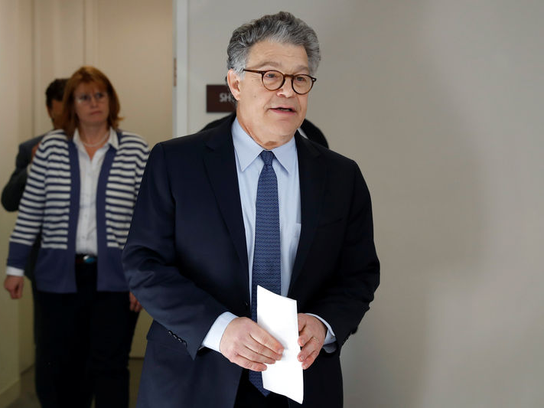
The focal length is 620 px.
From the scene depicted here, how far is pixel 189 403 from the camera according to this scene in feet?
5.16

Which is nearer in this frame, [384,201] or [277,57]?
[277,57]

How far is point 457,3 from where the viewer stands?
8.90ft

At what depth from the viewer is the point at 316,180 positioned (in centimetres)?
168

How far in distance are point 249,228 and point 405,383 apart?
60.7 inches

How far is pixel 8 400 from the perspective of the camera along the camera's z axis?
12.9ft

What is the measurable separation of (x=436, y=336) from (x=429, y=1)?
1.47m

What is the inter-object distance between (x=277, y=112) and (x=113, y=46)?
358 cm

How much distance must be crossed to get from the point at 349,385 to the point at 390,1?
5.72 feet

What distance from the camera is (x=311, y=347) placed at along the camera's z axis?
1.48 m

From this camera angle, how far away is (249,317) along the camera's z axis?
1.58 m

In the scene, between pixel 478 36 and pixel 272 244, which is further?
pixel 478 36

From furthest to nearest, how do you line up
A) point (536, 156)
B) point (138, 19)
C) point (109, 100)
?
point (138, 19) > point (109, 100) > point (536, 156)

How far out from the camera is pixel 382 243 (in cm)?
281

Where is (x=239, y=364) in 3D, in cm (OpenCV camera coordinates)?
(-8, 37, 145)

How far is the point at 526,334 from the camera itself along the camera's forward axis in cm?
269

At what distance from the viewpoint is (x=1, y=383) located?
13.0 ft

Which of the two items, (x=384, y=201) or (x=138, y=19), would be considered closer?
(x=384, y=201)

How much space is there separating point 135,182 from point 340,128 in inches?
40.9

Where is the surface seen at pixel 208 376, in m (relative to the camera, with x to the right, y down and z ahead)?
(-0.16, 0.43, 1.57)

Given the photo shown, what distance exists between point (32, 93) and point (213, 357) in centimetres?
357

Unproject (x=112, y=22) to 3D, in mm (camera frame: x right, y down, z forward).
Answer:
(-1227, -1391, 4781)

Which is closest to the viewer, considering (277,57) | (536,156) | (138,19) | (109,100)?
(277,57)
